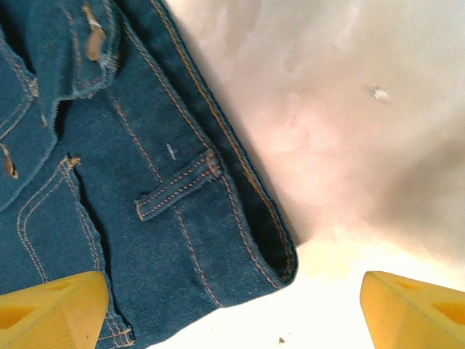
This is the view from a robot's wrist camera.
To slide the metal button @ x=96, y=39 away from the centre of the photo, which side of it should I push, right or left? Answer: right
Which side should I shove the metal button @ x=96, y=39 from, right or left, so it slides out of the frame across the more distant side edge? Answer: left
